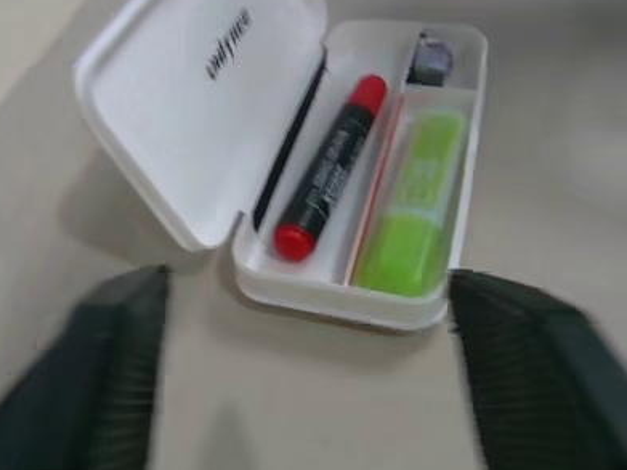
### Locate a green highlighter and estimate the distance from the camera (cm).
column 416, row 201, 25.5 centimetres

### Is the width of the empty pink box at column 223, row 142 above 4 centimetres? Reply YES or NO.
I don't see any empty pink box in this image.

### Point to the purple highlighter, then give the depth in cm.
I can't answer that: there isn't a purple highlighter in the photo.

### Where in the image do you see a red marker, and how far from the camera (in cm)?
column 326, row 167, 27.1 centimetres

